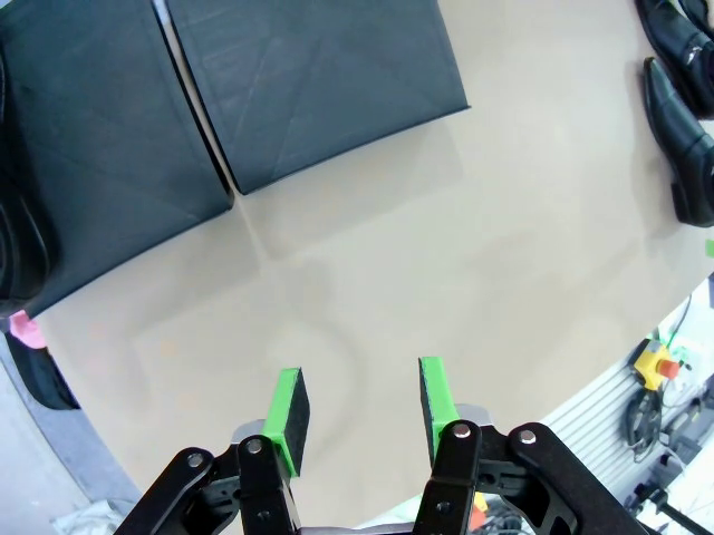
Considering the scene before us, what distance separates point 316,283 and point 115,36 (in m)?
0.283

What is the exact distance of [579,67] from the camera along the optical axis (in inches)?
16.84

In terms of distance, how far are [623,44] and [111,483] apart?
1968 millimetres

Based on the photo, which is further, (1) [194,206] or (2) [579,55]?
(2) [579,55]

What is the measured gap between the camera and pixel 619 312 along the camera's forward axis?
19.35 inches

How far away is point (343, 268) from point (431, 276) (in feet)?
0.306

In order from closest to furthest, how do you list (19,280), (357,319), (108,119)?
1. (19,280)
2. (108,119)
3. (357,319)

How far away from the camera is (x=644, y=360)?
65.5cm

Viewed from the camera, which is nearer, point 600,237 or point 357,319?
point 357,319

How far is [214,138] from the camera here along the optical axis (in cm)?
28.7

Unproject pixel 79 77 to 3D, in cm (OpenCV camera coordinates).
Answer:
(-20.9, -14.8, 22.6)

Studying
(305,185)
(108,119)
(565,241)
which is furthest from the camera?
(565,241)

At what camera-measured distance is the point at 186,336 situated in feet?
1.189

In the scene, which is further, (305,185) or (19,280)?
(305,185)

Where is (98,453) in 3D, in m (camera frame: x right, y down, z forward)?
(-0.986, 0.678, 1.204)

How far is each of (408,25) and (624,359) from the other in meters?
0.735

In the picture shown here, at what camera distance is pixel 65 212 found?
257 millimetres

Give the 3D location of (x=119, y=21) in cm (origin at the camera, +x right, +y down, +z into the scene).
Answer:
(-17.7, -18.7, 21.9)

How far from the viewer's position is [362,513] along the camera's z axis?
0.435 metres

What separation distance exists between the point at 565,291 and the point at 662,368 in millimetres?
416

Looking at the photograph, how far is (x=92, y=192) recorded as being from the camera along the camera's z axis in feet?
0.855

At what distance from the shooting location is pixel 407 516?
1.936ft

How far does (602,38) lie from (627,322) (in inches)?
16.40
